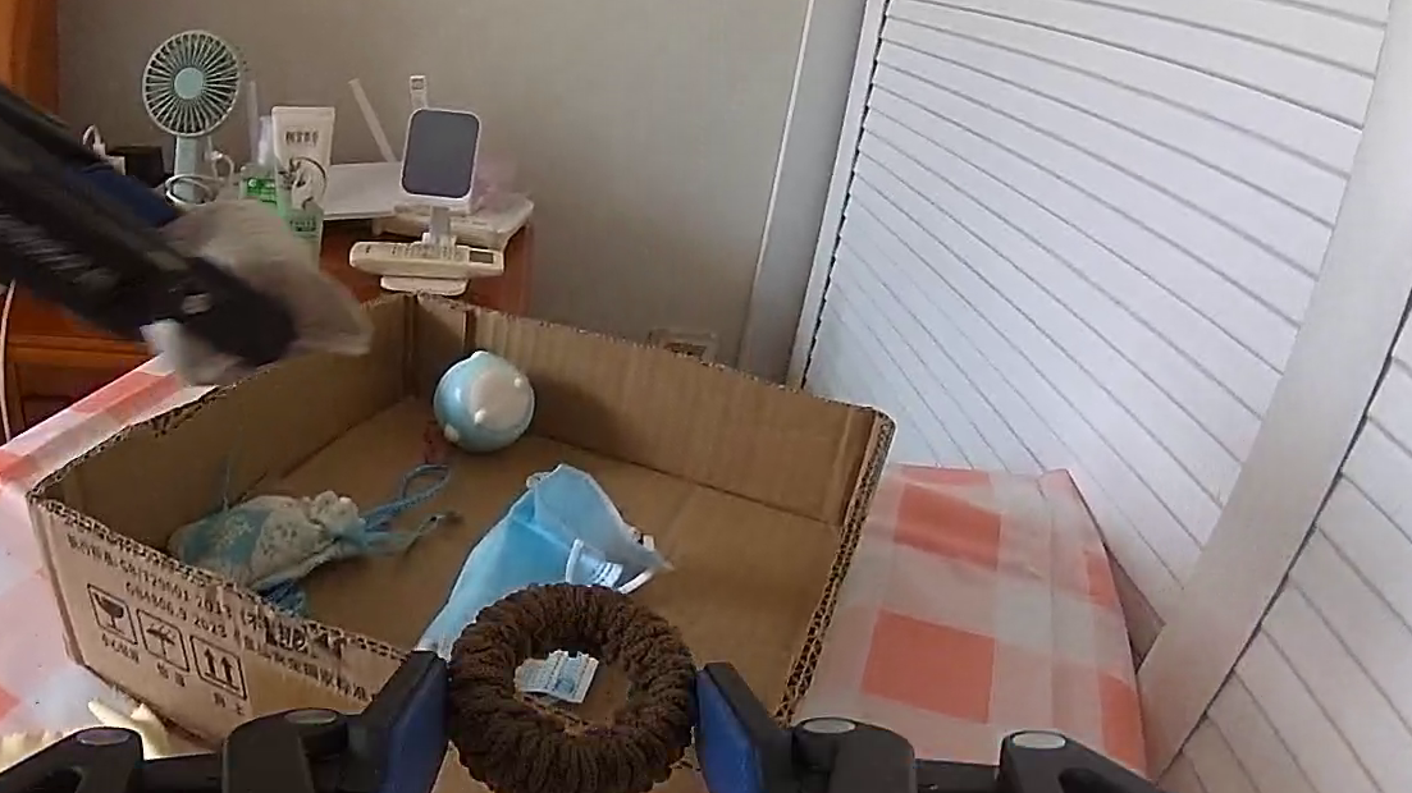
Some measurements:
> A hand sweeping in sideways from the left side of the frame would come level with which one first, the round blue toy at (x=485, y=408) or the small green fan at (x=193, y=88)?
the small green fan
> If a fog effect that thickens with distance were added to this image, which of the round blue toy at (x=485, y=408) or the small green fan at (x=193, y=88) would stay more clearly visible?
the round blue toy
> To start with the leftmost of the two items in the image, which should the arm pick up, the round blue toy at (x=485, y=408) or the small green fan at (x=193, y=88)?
the small green fan
